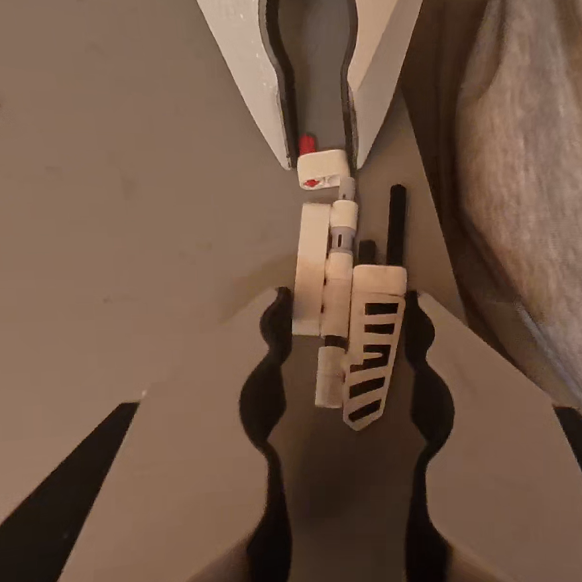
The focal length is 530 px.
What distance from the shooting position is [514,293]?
0.190m

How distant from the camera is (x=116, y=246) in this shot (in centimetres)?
16.9

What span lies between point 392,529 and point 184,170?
0.403 ft

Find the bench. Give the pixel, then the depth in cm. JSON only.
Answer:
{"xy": [66, 196], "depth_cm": 17.6}

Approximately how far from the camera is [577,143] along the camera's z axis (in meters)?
0.184

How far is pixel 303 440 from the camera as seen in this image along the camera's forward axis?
14.5 cm

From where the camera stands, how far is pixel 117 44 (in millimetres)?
191

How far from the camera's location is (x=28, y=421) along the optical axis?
0.154 m

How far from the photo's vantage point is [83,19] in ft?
0.641

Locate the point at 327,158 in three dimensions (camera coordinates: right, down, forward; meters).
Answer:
(0.012, -0.038, 0.163)

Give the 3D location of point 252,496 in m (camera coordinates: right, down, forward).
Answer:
(-0.005, 0.030, 0.075)

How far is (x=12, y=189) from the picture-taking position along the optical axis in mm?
178
